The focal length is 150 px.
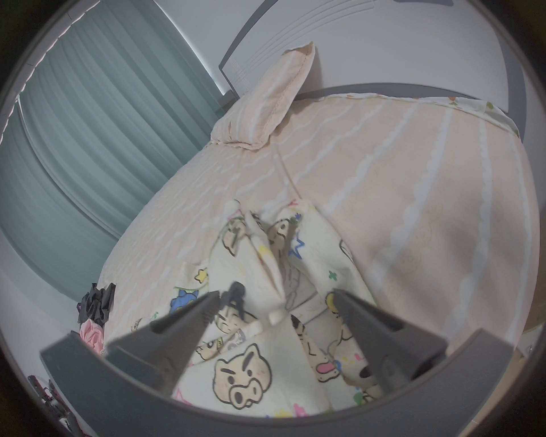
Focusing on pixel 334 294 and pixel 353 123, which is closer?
pixel 334 294

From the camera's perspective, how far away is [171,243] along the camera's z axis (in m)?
0.282

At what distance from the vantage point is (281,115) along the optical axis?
37.9cm

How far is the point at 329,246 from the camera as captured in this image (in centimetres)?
10.2

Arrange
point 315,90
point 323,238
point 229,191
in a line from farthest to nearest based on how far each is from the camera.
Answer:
point 315,90
point 229,191
point 323,238

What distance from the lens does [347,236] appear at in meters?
0.129

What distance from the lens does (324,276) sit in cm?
10.3

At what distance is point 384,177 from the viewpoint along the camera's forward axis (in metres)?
0.143

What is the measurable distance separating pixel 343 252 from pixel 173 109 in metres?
1.620

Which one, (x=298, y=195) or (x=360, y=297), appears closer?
(x=360, y=297)

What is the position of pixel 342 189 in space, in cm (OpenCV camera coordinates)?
(8.3, -3.4, 16.3)

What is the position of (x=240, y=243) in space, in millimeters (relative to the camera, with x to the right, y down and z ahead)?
(-23, 18, 103)

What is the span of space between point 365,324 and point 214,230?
0.221 metres

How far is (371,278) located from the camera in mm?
98

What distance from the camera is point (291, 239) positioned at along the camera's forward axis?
12.7 cm

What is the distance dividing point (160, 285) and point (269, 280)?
0.251 m

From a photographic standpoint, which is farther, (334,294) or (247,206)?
(247,206)

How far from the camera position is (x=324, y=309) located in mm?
98

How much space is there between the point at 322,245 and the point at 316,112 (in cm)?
41.3

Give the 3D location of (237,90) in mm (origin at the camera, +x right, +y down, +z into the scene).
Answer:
(-257, -939, 849)

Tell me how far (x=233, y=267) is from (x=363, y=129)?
0.986ft

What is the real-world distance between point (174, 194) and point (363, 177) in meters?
0.658

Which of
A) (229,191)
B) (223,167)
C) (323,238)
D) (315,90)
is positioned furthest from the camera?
(315,90)
